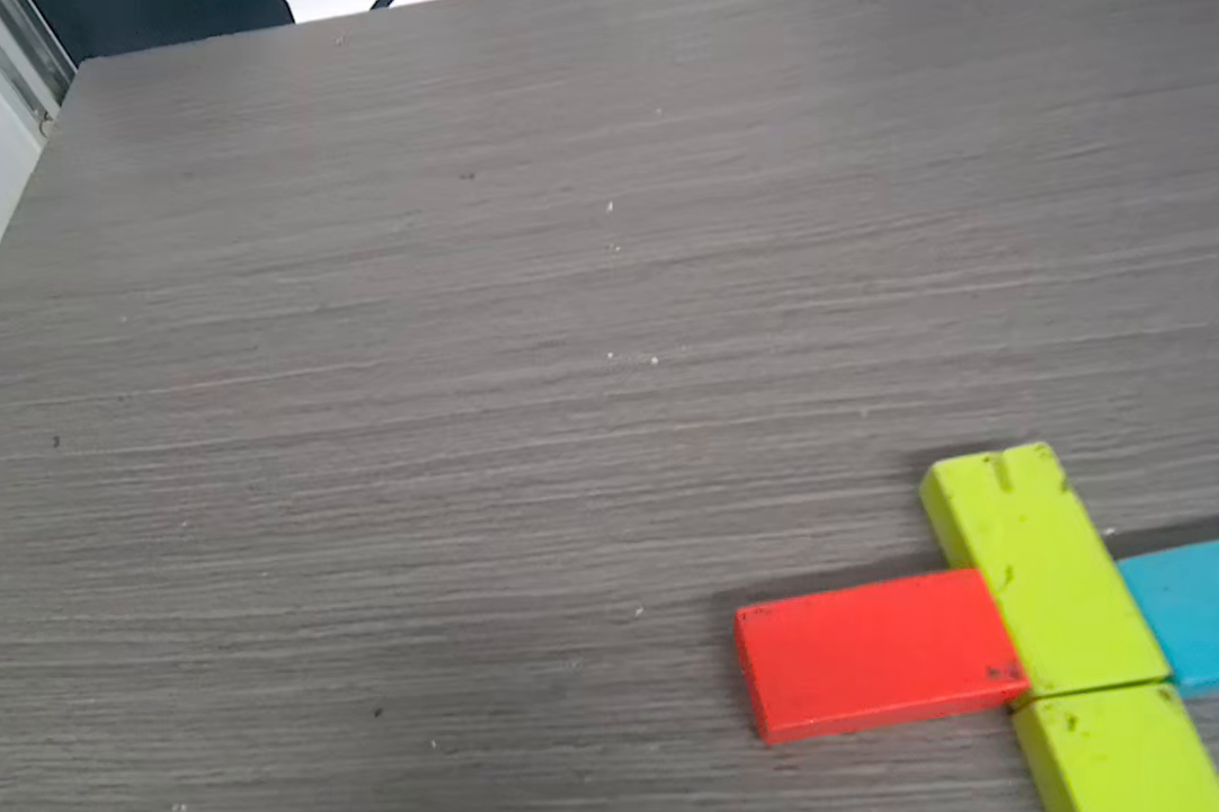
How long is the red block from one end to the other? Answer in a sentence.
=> A ruler laid along the red block would read about 6.3 centimetres.
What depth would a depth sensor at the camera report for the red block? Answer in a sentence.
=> Seen from the camera, the red block lies at a depth of 18.3 centimetres.
